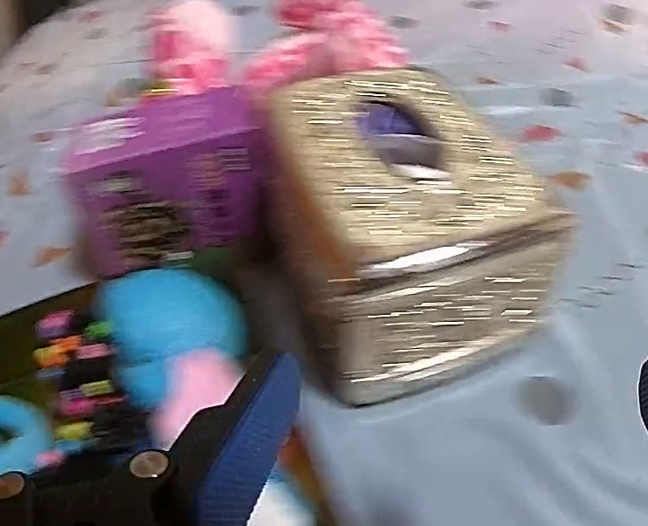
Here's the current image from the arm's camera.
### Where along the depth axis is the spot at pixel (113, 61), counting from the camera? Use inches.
24.1 inches

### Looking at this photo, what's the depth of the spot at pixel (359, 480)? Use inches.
9.7 inches

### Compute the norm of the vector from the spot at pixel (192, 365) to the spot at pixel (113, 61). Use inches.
20.2 inches

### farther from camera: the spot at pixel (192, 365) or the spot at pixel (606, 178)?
the spot at pixel (606, 178)

